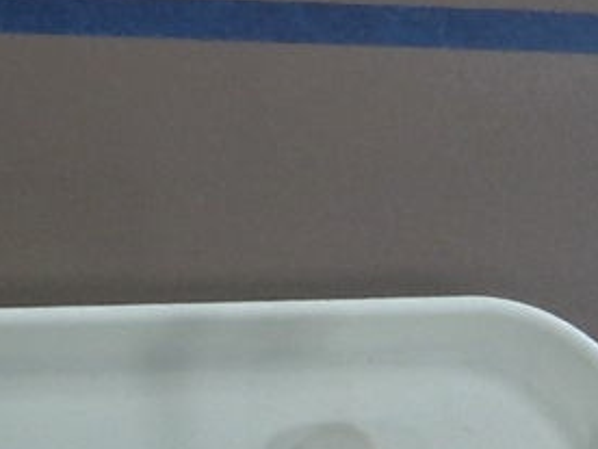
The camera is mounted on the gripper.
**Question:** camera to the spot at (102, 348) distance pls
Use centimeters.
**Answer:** 19.0 centimeters

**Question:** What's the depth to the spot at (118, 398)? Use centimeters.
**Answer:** 19.0 centimeters

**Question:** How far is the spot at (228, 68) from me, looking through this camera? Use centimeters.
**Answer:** 21.3 centimeters

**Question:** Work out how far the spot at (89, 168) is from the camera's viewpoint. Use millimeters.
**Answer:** 202 millimeters

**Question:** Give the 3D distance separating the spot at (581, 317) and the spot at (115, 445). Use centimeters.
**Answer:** 9.7 centimeters

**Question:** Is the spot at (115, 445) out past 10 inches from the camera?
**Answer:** no

